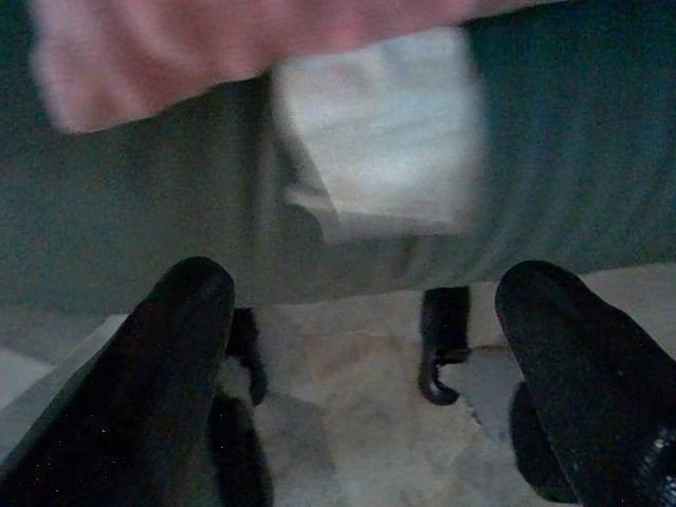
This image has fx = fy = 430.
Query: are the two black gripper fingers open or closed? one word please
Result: open
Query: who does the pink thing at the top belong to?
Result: i can't tell who owns it from the photo.
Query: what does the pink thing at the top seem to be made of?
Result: it looks like it's made of some kind of soft fabric.
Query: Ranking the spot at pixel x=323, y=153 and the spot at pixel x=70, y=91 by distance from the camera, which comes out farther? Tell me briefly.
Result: The spot at pixel x=323, y=153 sits farther back.
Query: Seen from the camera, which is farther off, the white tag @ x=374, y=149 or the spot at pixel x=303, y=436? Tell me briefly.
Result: The spot at pixel x=303, y=436 is the more distant one.
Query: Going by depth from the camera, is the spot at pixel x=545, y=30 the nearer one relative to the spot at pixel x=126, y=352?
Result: No
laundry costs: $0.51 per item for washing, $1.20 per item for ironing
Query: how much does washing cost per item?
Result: washing costs $0.51 per item.
